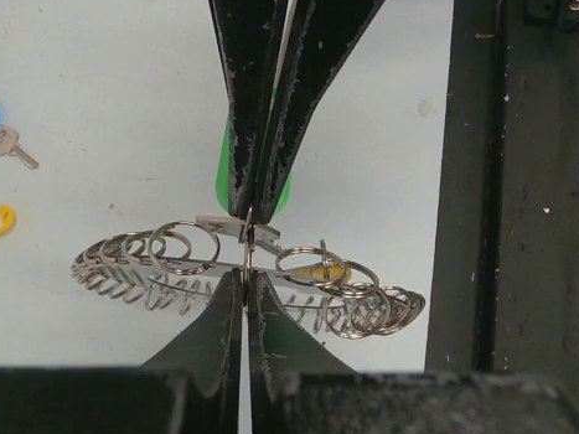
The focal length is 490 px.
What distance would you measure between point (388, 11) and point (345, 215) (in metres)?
0.180

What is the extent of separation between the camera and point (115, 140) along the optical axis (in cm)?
39.2

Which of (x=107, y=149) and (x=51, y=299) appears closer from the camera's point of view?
(x=51, y=299)

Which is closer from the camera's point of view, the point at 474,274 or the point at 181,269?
the point at 181,269

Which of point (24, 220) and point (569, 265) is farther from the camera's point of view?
point (24, 220)

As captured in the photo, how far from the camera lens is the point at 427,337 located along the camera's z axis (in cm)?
34.1

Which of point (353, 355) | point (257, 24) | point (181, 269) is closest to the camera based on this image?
point (257, 24)

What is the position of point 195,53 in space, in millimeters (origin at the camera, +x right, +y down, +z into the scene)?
(-81, -139, 410)

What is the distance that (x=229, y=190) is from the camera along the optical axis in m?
0.127

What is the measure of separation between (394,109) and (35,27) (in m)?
0.331

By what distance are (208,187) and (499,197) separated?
21.5 cm

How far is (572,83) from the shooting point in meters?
0.380

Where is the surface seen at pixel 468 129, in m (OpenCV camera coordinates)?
(0.136, -0.067, 0.384)

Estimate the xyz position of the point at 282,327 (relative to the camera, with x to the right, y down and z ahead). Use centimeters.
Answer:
(-0.2, 2.3, 10.1)

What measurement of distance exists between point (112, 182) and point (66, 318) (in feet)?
0.365

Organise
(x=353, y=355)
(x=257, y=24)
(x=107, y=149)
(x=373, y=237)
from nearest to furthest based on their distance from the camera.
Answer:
(x=257, y=24) < (x=353, y=355) < (x=373, y=237) < (x=107, y=149)

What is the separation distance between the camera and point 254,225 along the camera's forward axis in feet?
0.446

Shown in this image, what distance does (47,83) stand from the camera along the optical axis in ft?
1.349

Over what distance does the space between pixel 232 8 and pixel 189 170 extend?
29.6cm

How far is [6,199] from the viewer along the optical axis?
1.257 feet

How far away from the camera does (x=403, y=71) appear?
1.300 feet

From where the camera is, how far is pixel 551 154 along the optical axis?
1.202ft

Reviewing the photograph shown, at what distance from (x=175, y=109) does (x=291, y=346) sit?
34.0cm
